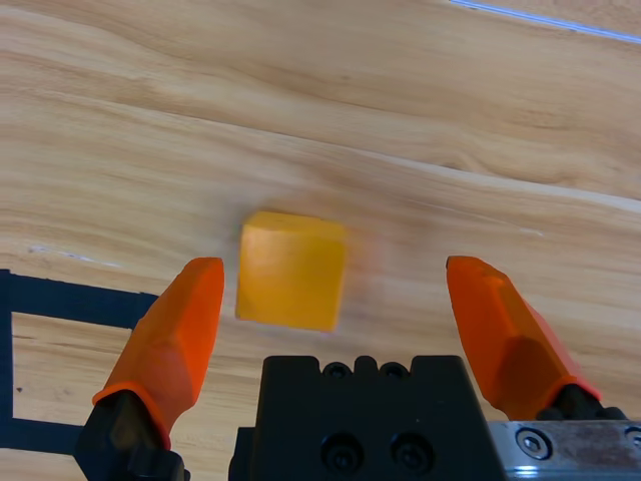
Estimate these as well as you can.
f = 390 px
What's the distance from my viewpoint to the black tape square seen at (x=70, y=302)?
~19.4 cm.
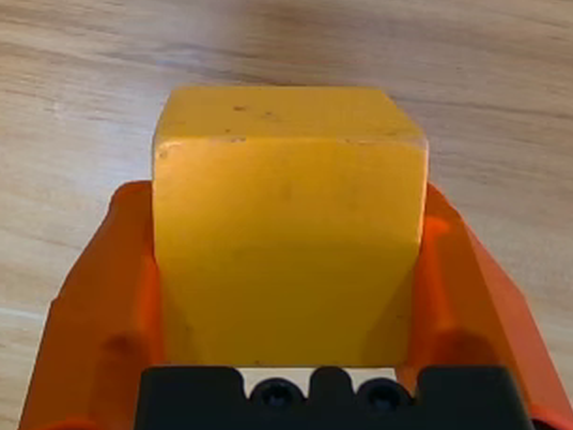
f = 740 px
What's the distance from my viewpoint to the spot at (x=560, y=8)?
~22.9 cm.
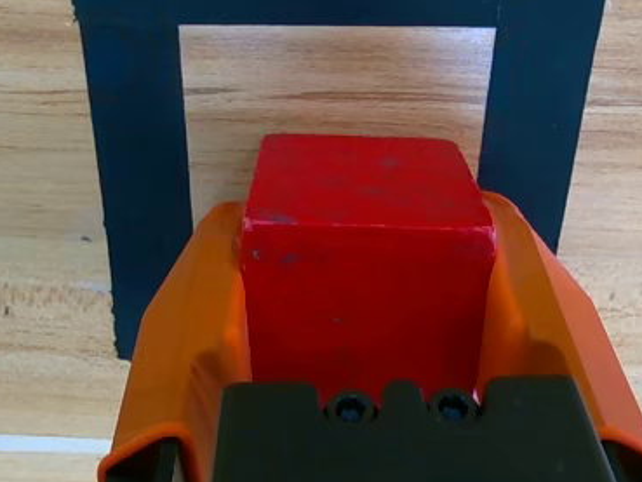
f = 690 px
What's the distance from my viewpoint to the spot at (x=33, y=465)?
~19.1 cm.
